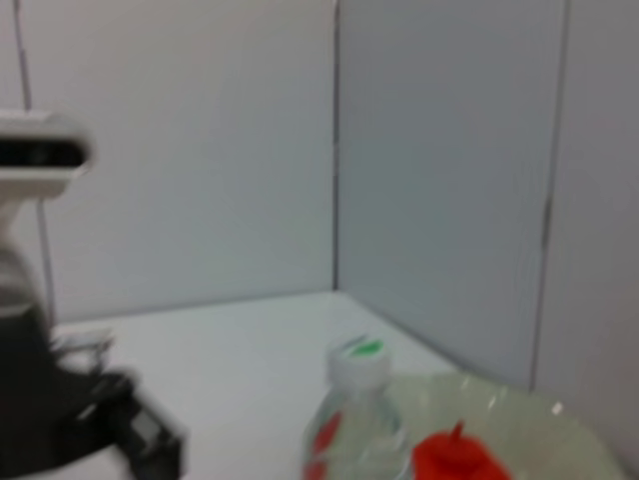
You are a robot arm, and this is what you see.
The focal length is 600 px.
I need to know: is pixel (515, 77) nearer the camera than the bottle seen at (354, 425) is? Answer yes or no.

no

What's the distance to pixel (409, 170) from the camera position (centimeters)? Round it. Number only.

74

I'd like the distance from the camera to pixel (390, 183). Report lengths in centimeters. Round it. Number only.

78

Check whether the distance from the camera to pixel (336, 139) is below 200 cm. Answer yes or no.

yes

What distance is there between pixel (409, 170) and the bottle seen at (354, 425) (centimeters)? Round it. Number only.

48

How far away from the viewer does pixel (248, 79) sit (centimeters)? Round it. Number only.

81

